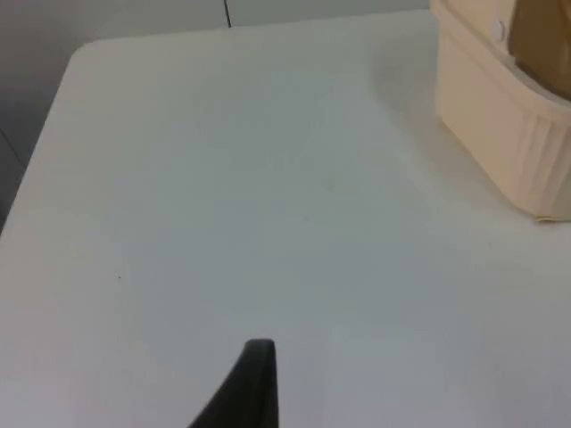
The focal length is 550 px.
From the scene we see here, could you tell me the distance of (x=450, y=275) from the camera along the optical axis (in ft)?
1.50

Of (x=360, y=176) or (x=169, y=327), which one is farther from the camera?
(x=360, y=176)

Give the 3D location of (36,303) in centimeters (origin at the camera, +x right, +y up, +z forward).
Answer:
(-21.6, -6.8, 47.2)

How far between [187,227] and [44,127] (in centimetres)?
25.1

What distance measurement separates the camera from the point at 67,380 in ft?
1.38

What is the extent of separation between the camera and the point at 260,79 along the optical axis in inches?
26.13

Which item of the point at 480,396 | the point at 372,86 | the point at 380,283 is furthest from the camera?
the point at 372,86

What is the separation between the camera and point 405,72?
0.65 meters

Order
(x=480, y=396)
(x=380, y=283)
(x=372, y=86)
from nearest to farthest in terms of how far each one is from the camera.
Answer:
1. (x=480, y=396)
2. (x=380, y=283)
3. (x=372, y=86)

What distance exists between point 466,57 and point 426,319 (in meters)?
0.23

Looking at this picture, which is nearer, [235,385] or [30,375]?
[235,385]

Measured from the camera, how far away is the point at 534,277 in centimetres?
44.9

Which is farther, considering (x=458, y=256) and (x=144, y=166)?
(x=144, y=166)

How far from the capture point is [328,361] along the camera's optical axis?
413 millimetres

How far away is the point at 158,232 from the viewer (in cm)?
51.3

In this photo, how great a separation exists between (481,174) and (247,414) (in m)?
0.49

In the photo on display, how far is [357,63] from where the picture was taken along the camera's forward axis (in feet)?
2.19

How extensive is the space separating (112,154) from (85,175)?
3.8 centimetres

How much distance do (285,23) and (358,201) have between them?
346 mm

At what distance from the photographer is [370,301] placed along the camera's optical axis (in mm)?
444

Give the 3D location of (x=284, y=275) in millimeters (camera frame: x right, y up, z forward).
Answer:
(-4, -44, 468)

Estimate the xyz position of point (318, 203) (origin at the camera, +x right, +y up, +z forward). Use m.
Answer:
(0.028, 0.019, 0.520)

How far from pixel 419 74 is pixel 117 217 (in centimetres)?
37.7
